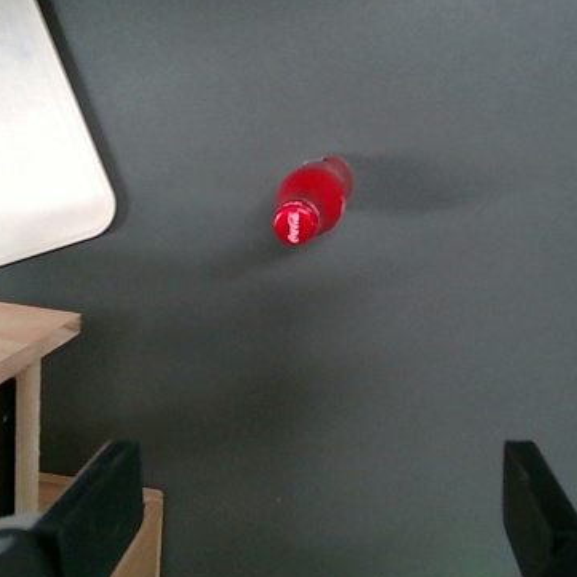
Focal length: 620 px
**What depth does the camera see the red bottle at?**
~42.4cm

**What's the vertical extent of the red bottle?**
~17.7cm

